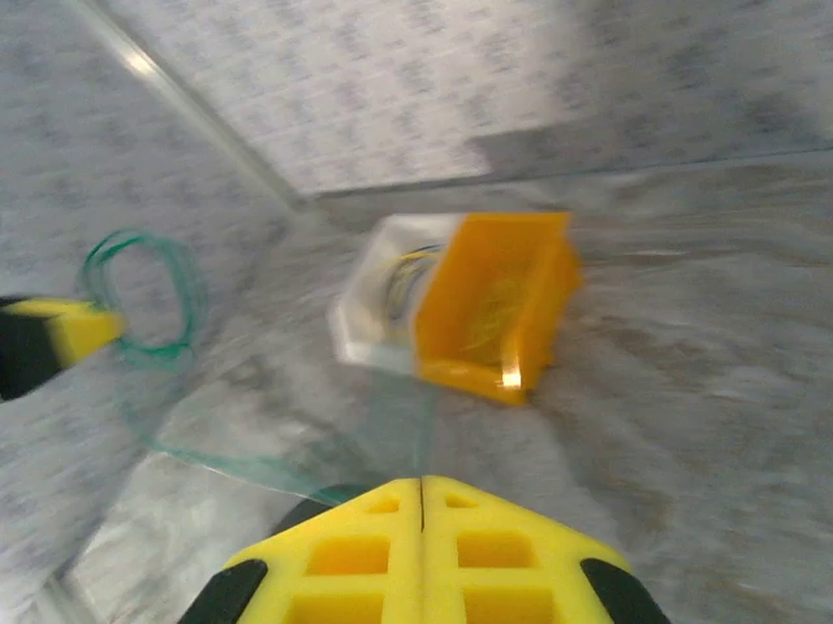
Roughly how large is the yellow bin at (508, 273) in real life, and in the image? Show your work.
Real size ≈ 18.5 cm
Edges: (465, 391), (529, 213)
Size in the image = sqrt((529 - 465)^2 + (391 - 213)^2) = 189 px
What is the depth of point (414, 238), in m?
0.62
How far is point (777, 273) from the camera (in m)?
0.42
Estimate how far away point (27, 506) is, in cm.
72.4
